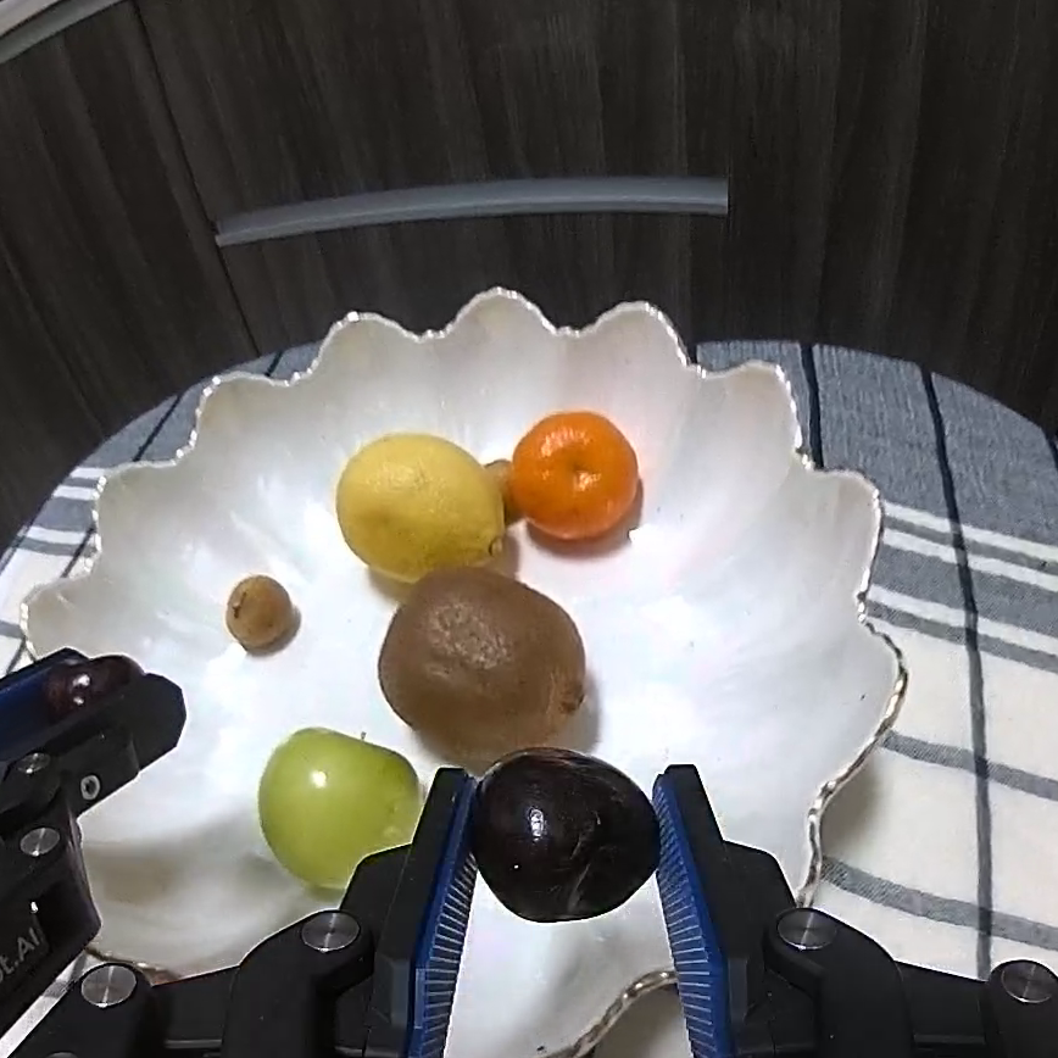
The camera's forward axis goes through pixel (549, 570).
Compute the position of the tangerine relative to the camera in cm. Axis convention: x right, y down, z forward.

(0.4, -4.3, 26.7)

